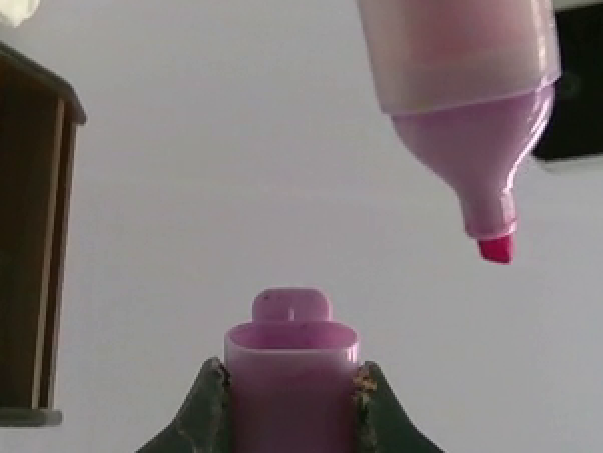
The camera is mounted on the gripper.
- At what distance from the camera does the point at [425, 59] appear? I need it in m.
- The camera is 0.099 metres from the point at [425, 59].
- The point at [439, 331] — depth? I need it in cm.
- Approximately 71.6 centimetres.
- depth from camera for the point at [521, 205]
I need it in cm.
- Approximately 76.6 centimetres.
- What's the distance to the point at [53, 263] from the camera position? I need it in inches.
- Its depth is about 17.4 inches.
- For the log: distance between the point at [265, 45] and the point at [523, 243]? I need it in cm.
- 31.8 centimetres or so.
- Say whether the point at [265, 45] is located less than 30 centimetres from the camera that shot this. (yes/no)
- No
